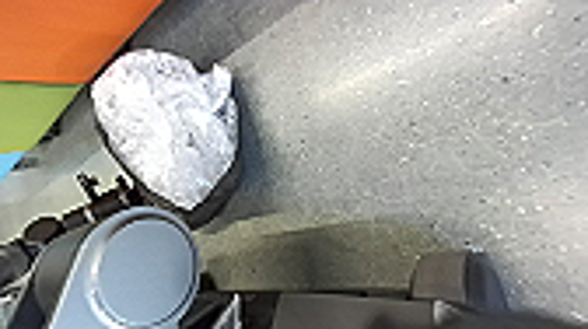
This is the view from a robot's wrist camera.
- Hey, how wide's the white wad?
- Approx. 9.6 in
- Straight-line distance, the dark round holder to the white wad?
- Approx. 6.4 in
- Between the white wad and the dark round holder, which is at greater depth?
- The dark round holder
